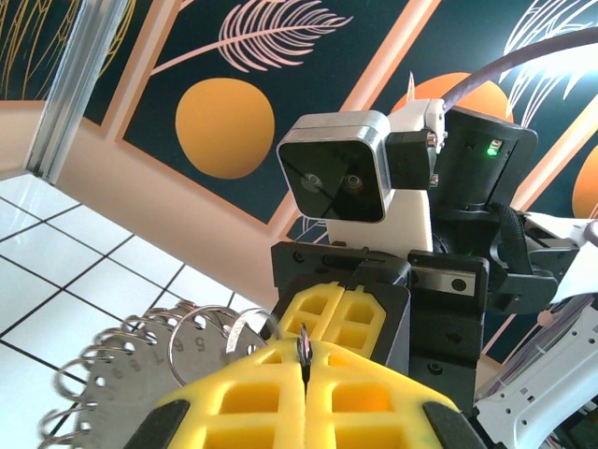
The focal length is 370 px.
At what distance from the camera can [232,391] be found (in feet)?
0.233

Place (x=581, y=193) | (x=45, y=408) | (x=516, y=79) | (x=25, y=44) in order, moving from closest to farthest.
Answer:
(x=45, y=408) → (x=25, y=44) → (x=516, y=79) → (x=581, y=193)

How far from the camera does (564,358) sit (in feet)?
1.335

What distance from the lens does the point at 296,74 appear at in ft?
2.044

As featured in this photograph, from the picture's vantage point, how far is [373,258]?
6.56 inches

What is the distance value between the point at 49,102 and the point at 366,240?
0.662 m

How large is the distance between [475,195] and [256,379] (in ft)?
0.621

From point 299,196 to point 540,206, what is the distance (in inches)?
26.90

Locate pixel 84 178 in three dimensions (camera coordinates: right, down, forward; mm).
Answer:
(-403, -92, 695)

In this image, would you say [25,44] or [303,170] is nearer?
[303,170]

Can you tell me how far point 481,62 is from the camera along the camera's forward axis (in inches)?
23.71

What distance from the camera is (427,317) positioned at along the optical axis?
6.58 inches

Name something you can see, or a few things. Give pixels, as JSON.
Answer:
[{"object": "keyring", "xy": [122, 375]}]

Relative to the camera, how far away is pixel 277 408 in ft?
0.216

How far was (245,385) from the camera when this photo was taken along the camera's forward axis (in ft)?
0.234

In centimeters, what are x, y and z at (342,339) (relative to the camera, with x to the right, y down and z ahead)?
(1.7, 4.2, 13.7)

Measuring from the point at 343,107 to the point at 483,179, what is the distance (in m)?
0.462

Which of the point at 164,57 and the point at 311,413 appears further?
the point at 164,57
